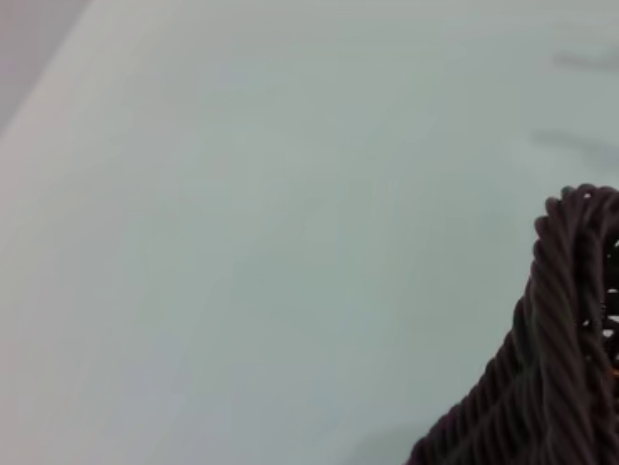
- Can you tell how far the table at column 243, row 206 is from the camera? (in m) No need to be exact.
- 0.49 metres.
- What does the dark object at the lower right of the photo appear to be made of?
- It appears to be made of dark woven or twisted cord-like strands.
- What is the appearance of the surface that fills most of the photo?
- It is a plain, pale surface with a whitish to grey-green tint.
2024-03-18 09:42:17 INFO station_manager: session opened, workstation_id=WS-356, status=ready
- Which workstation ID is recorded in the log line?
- WS-356
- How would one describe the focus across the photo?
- The dark object at the lower right is fairly sharp, whereas the pale background is blurred.
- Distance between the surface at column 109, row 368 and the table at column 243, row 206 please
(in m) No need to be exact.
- 0.10 metres.
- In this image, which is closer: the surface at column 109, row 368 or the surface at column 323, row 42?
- The surface at column 109, row 368.
